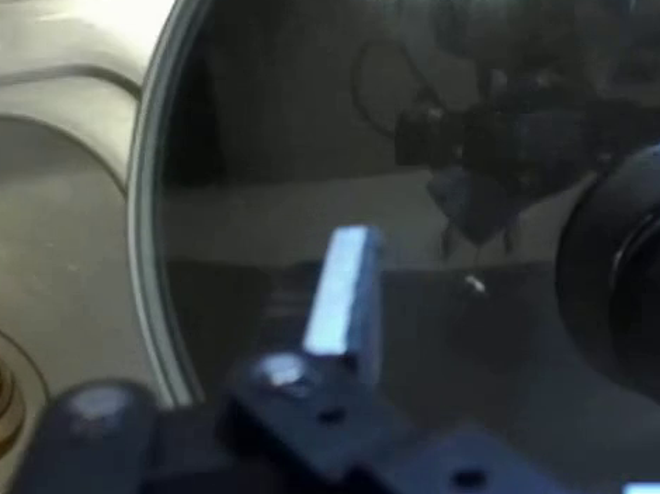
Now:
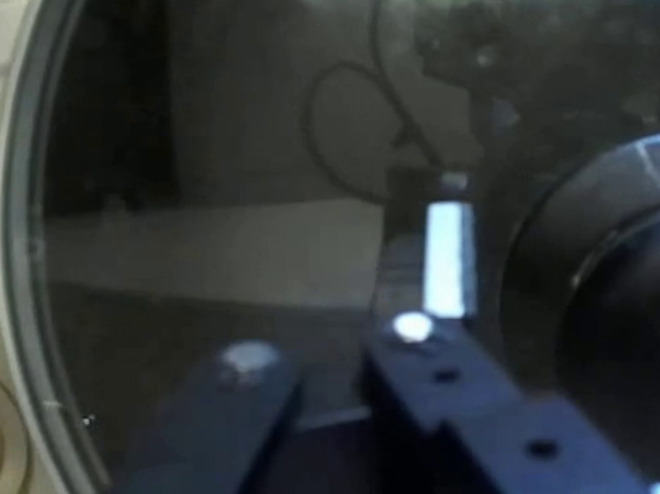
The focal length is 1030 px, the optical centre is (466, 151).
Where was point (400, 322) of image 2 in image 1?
moved
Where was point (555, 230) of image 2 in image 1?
[600, 214]
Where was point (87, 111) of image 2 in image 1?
[197, 123]
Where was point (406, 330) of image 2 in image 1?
moved
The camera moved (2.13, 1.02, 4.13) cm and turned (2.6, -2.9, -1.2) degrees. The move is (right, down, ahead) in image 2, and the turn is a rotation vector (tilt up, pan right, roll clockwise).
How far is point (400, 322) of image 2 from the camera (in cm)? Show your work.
Same point in image 1: it moved, so can't triangulate
Depth ≈ 12.4 cm
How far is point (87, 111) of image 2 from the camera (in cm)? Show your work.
Same point in image 1: (197, 123)
Lens distortion: small
Corrected for the turn = (197, 123) rotated by (-2.6, 2.9, 1.2) degrees = (252, 165)
Disparity in x = 252 − 87 = 165 px
Pixels from centre = 252 − 466 = -214 px
Depth = (focal length × move right − pixels from centre × move ahead) / disparity = (1030 × 2.13 − (-214) × 4.13) / 165 = (2193.9 − (-883.82)) / 165 = 3077.72 / 165 = 18.7 cm
